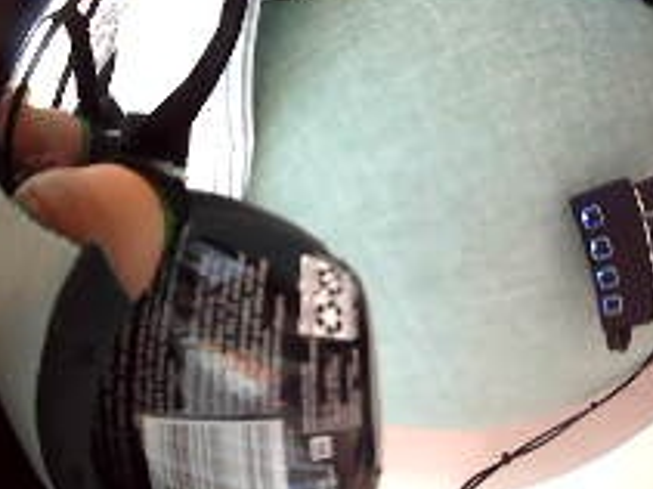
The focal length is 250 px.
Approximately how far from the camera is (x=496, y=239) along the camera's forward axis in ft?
0.441

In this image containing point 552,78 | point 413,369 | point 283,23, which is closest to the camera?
point 552,78

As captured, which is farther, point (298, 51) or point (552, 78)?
point (298, 51)

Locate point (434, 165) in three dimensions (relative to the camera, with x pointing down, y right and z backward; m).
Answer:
(-0.047, 0.064, -0.137)

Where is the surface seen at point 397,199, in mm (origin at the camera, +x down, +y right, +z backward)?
(-29, 45, -156)

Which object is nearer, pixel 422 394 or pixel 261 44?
pixel 261 44

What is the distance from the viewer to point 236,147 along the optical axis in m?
0.184

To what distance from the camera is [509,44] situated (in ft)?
0.285

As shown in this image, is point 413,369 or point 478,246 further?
point 413,369

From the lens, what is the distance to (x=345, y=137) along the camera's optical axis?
0.156 m

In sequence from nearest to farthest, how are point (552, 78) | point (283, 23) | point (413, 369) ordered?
1. point (552, 78)
2. point (283, 23)
3. point (413, 369)

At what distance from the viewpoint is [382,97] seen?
136 millimetres

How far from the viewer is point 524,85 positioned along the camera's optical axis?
0.304 ft

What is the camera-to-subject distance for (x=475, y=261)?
0.481 ft

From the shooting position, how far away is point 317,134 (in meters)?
0.165

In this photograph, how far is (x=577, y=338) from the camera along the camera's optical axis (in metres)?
0.124

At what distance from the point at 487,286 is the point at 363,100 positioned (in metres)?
0.150

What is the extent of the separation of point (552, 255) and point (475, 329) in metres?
0.081

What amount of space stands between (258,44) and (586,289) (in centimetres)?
31.5

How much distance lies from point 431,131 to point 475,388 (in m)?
0.227

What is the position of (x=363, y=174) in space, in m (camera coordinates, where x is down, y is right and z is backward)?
(-0.045, 0.024, -0.160)

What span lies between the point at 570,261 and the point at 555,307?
3.9cm

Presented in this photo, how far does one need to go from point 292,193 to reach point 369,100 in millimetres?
88
